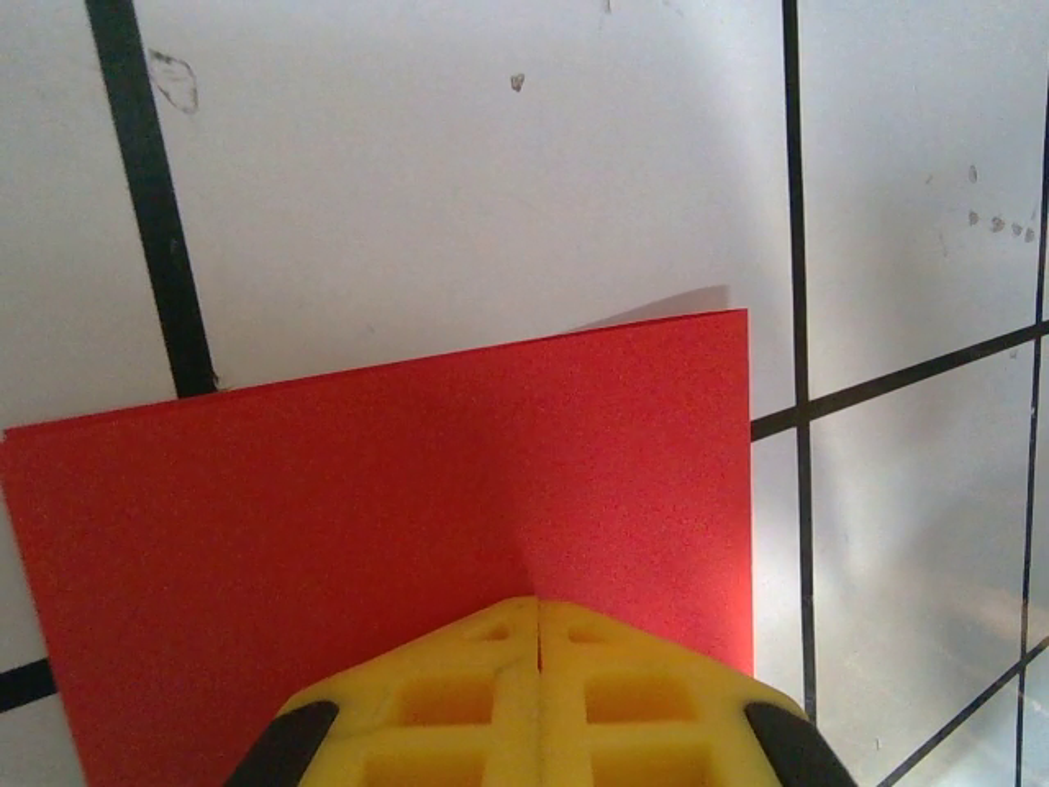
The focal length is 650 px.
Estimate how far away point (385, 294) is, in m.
0.078
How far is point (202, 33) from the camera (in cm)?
6.4
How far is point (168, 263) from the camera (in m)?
0.065
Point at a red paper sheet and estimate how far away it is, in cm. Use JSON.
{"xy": [227, 548], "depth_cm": 6.9}
